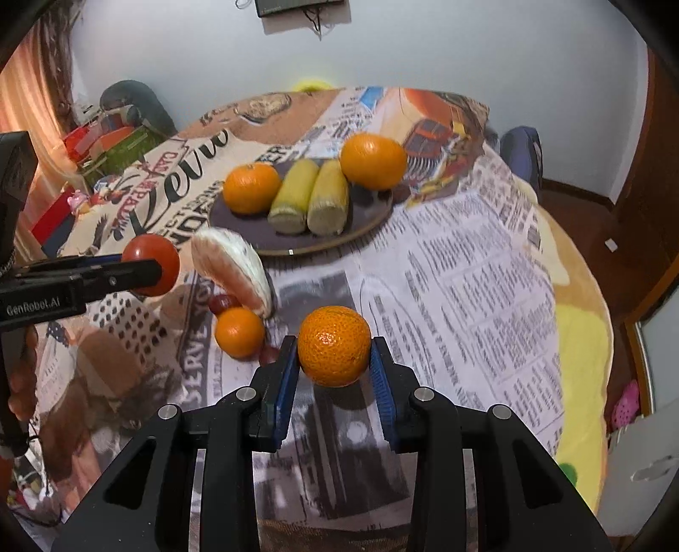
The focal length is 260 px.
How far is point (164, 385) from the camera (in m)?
0.150
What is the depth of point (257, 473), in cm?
11.8
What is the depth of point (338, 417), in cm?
14.2
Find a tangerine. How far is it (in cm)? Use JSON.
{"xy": [334, 346], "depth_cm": 10.4}
